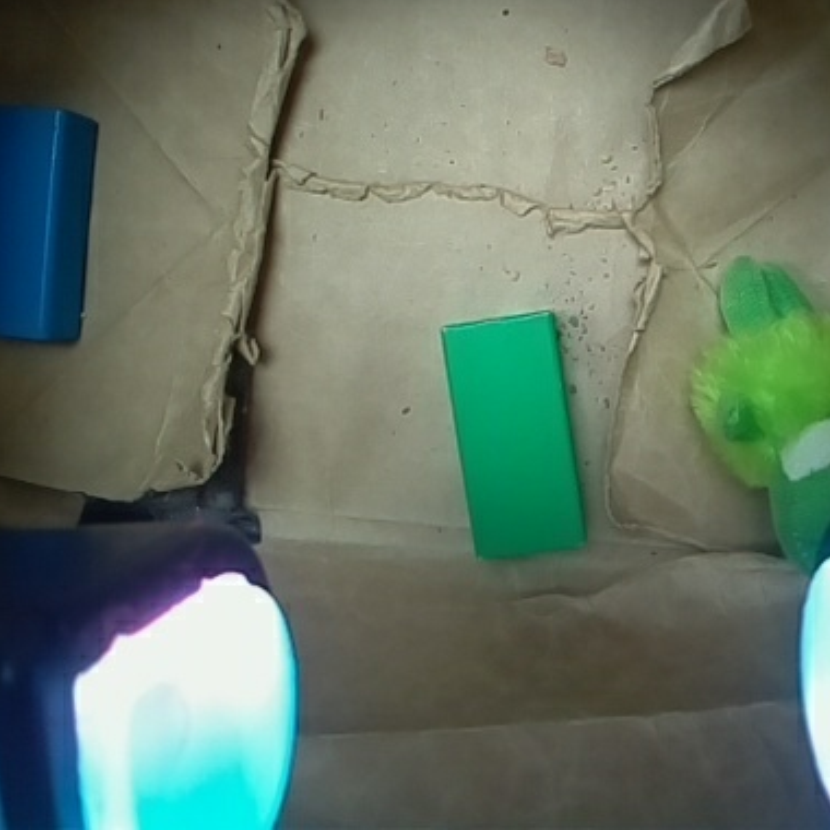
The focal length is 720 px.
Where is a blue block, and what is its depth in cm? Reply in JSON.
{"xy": [27, 219], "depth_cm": 19.1}
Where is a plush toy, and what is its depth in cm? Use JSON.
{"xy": [813, 427], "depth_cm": 15.9}
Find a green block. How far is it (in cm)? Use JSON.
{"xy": [512, 431], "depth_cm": 19.2}
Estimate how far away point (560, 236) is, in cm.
20.2
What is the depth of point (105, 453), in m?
0.198
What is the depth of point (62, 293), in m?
0.195
